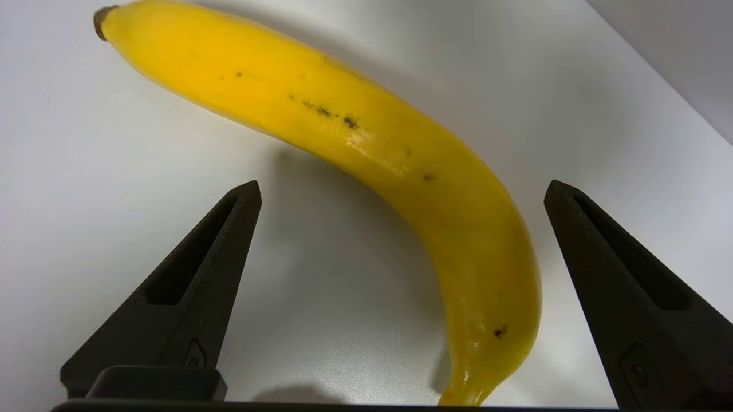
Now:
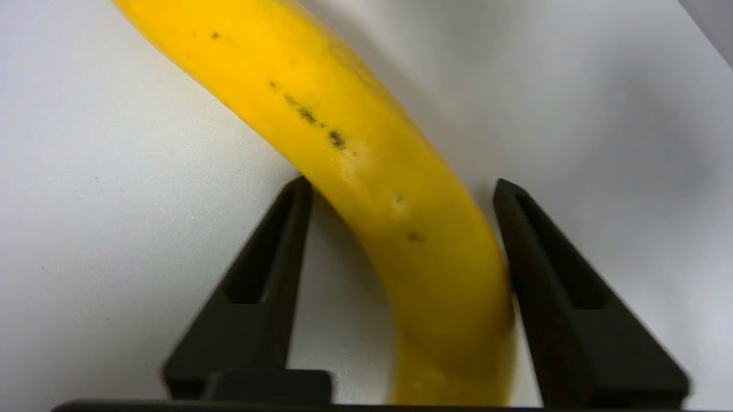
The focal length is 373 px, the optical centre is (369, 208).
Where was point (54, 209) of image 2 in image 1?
[103, 224]
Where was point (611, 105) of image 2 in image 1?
[549, 100]
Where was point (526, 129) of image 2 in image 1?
[480, 126]
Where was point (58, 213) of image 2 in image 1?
[107, 227]
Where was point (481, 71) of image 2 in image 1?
[438, 83]
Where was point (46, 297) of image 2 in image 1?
[101, 295]
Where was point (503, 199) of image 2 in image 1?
on the gripper
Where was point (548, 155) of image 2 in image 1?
[501, 146]
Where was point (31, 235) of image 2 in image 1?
[87, 246]
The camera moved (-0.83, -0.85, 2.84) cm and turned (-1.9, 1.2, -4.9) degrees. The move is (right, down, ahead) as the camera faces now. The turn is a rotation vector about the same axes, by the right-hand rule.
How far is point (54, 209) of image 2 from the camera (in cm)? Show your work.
In image 1: (103, 224)
Lens distortion: small
Corrected for the turn = (103, 224) rotated by (1.9, -1.2, 4.9) degrees = (91, 188)
Shift in x = 91 - 54 = 37 px
Pixels from centre = 91 - 369 = -278 px
Depth = (focal length * move right - pixels from centre * move ahead) / shift = (373 * (-0.83) - (-278) * 2.84) / 37 = (-309.59 - (-789.52)) / 37 = 479.93 / 37 = 13.0 cm
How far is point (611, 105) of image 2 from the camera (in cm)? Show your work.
In image 1: (549, 100)
Lens distortion: small
Corrected for the turn = (549, 100) rotated by (1.9, -1.2, 4.9) degrees = (550, 103)
Shift in x = 550 - 611 = -61 px
Pixels from centre = 550 - 369 = 181 px
Depth = (focal length * move right - pixels from centre * move ahead) / shift = (373 * (-0.83) - 181 * 2.84) / (-61) = (-309.59 - 514.04) / (-61) = -823.63 / (-61) = 13.5 cm
